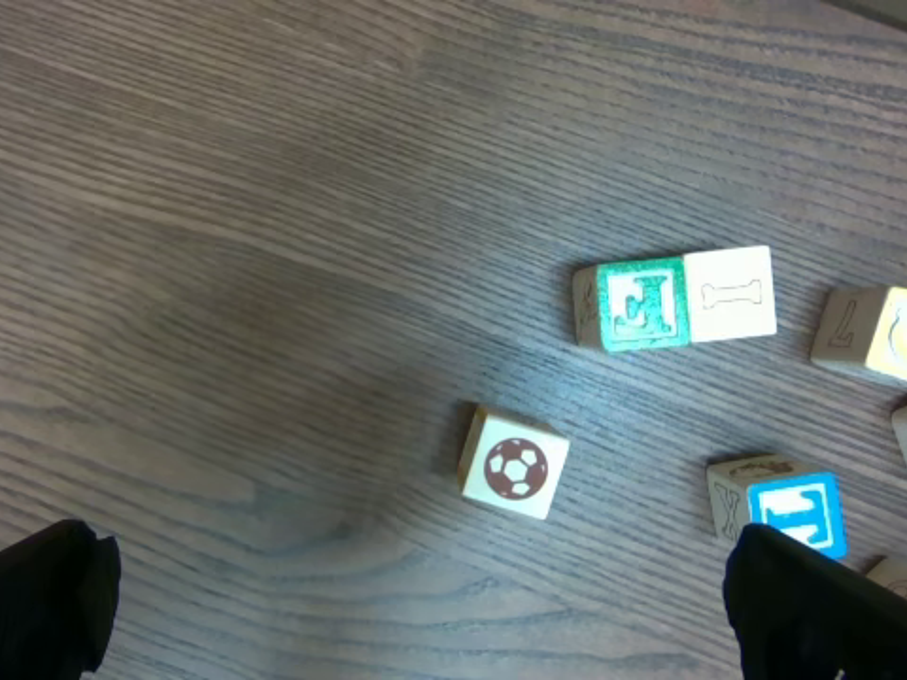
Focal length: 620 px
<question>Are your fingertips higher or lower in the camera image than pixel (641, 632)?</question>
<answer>In the camera image, the fingertips appear higher than pixel (641, 632).</answer>
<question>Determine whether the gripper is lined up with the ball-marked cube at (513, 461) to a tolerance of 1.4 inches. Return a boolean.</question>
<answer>false</answer>
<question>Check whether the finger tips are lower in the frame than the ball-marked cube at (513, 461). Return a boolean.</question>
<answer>True.</answer>
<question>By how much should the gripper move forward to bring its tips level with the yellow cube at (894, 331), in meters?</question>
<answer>Around 0.118 meters forward.</answer>
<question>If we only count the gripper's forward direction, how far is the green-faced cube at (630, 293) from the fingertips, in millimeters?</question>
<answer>124 millimeters in the pointing direction.</answer>
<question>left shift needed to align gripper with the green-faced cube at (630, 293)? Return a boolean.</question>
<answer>false</answer>
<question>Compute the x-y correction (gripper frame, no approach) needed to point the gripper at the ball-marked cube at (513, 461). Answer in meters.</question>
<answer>It's 0.040 meters right and 0.057 meters down.</answer>
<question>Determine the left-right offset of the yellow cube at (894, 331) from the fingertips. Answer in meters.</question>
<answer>0.171 meters right or so.</answer>
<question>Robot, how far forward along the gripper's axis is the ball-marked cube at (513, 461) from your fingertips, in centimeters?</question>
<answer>Close to 10.1 centimeters.</answer>
